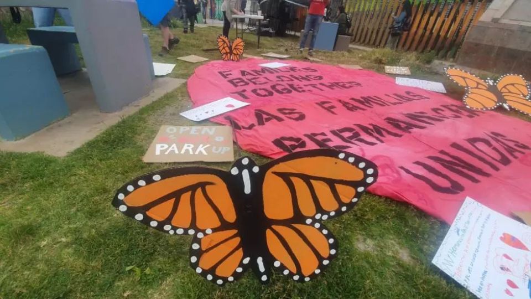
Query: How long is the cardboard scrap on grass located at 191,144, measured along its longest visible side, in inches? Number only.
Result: 22.7
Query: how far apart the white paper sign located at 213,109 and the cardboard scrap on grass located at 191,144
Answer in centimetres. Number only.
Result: 63.5
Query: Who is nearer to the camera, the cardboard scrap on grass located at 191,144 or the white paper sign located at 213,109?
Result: cardboard scrap on grass
